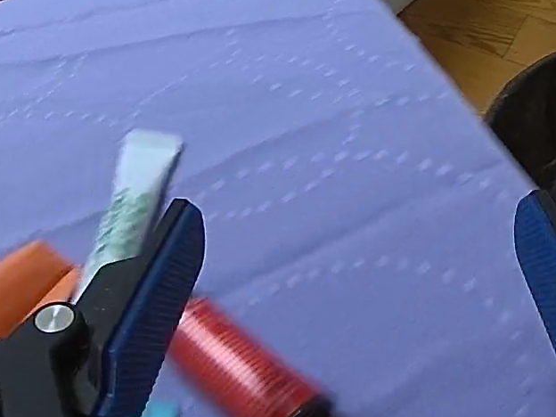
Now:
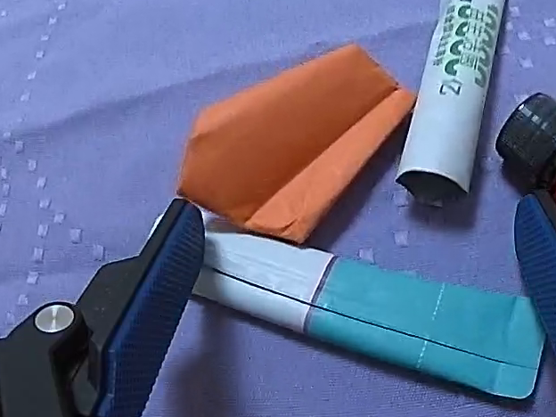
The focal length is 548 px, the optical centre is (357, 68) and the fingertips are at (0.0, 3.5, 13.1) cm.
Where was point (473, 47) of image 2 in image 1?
[119, 233]
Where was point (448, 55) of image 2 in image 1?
[100, 243]
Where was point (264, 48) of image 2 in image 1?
[3, 238]
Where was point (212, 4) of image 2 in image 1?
out of view
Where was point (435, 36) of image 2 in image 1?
[100, 224]
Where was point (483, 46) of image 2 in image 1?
[131, 230]
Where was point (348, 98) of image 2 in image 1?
[35, 280]
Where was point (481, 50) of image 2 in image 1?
[128, 234]
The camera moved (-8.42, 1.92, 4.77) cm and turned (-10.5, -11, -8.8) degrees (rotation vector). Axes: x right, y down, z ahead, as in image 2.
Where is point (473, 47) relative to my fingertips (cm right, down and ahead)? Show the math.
Same point in image 1: (119, 233)
Lens distortion: too large to triangulate
Depth by eye: about 14.3 cm
Right of the camera = (x - centre x) * depth / focal length = (473 - 357) * 14.3 / 548 = 3.0 cm
Down from the camera = (y - centre y) * depth / focal length = (47 - 68) * 14.3 / 548 = -0.5 cm
Offset = (right, down, depth) - fingertips = (3.0, -0.5, 14.3) - (0.0, 3.5, 13.1) = (3.0, -4.0, 1.2) cm
Between the fingers? no
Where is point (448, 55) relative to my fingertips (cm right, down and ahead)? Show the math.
Same point in image 1: (100, 243)
Lens distortion: too large to triangulate
Depth by eye: about 14.2 cm
Right of the camera = (x - centre x) * depth / focal length = (448 - 357) * 14.2 / 548 = 2.4 cm
Down from the camera = (y - centre y) * depth / focal length = (55 - 68) * 14.2 / 548 = -0.3 cm
Offset = (right, down, depth) - fingertips = (2.4, -0.3, 14.2) - (0.0, 3.5, 13.1) = (2.4, -3.8, 1.1) cm
Between the fingers? no
